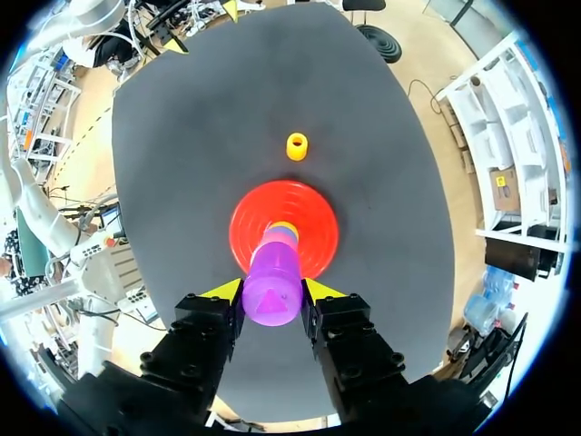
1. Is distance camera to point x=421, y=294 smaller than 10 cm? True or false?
False
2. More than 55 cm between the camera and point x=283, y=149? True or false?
False
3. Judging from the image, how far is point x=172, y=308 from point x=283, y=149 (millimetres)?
395 mm
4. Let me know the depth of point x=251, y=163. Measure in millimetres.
308 mm
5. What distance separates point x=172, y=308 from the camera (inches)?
13.2 in
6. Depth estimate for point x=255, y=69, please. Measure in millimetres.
299 mm
